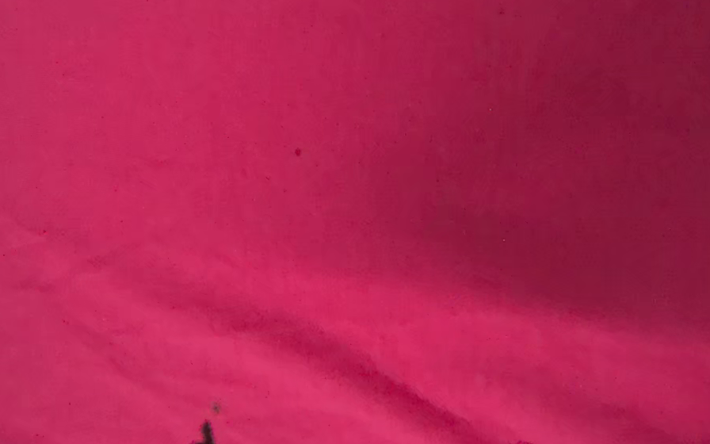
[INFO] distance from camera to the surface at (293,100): 15.0 centimetres
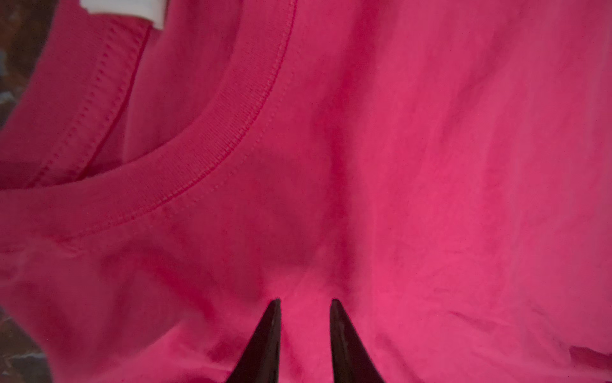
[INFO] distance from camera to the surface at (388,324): 13.2 centimetres
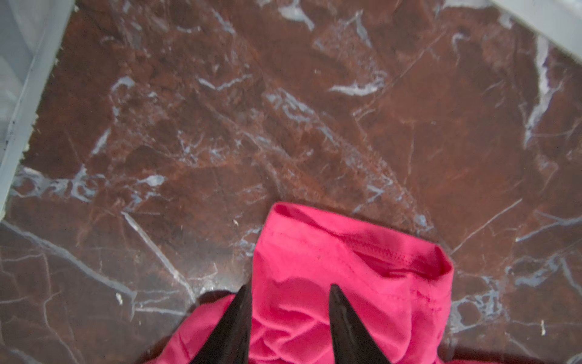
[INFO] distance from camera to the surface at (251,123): 13.9 centimetres
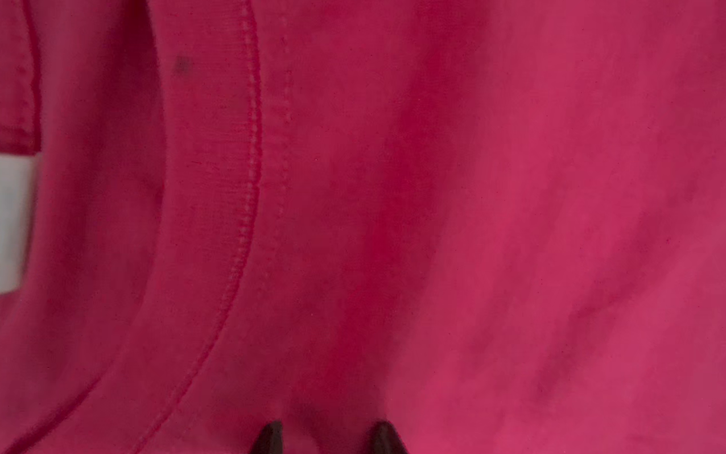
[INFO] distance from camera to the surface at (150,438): 9.0 centimetres
